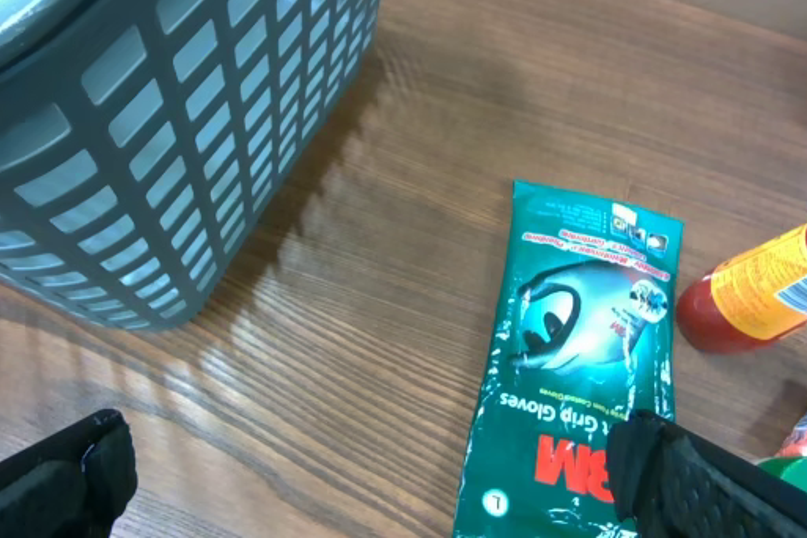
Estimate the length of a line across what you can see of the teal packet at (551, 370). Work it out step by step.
Actual size ≈ 12.9 cm
Opposite edges: (487, 359), (671, 392)
Size in the image = √((671 - 487)² + (392 - 359)²) = 187 px
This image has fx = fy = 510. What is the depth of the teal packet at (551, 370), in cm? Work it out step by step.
Distance from the camera = focal length · actual size / size in the image = 510 · 12.9 / 187 = 35.2 cm
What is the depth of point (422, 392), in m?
0.36
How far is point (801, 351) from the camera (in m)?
0.39
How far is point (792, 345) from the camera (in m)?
0.39
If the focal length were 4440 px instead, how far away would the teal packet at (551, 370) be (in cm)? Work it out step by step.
Distance from the camera = focal length · actual size / size in the image = 4440 · 12.9 / 187 = 306.3 cm
